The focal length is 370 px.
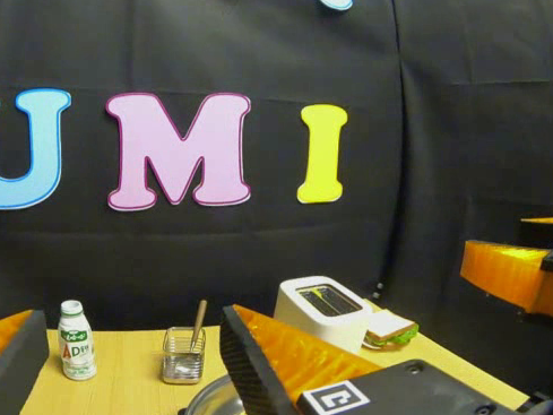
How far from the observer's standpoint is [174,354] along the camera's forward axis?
2.051 feet

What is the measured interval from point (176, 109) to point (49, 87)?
309 mm

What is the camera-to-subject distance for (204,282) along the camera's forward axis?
0.915 m

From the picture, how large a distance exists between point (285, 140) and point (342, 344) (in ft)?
1.918

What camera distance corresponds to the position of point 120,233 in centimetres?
79.6

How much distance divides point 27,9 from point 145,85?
37.0 cm

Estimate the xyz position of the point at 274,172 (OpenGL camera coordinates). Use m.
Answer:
(-0.005, 0.101, -0.939)

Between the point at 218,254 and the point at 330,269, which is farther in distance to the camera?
the point at 330,269

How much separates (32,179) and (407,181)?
3.554ft

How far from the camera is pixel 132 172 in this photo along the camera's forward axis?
30.82 inches

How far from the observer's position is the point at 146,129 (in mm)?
778

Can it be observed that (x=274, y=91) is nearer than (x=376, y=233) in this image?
Yes

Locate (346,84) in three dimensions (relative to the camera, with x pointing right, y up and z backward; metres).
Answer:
(0.228, 0.387, -1.006)

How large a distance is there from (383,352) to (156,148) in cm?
74.0

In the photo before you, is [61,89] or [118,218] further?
[118,218]

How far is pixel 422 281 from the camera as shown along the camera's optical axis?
1051 millimetres

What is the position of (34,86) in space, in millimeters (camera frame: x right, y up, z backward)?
(-524, 302, -625)

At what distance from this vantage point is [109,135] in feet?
2.414

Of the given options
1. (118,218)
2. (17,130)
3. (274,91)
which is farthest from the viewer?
(274,91)

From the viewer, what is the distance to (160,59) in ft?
2.476

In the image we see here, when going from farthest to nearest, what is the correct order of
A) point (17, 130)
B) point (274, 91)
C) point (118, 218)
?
point (274, 91)
point (118, 218)
point (17, 130)

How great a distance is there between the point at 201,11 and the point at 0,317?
41.06 inches

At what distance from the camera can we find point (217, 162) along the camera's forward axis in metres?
0.870
